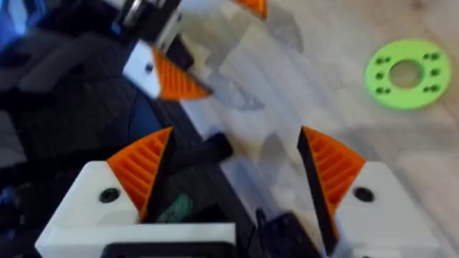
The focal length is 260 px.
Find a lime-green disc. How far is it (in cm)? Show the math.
Position in the image: (417, 50)
Edges: (408, 39), (408, 109)
Size in the image = 109 − 39 = 70 px
Actual size ≈ 8.5 cm
Distance from the camera = focal length × actual size ÷ size in the image = 260 × 8.5 ÷ 70 = 31.6 cm
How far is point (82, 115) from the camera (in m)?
1.939
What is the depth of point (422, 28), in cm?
32.8
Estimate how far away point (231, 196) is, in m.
1.407
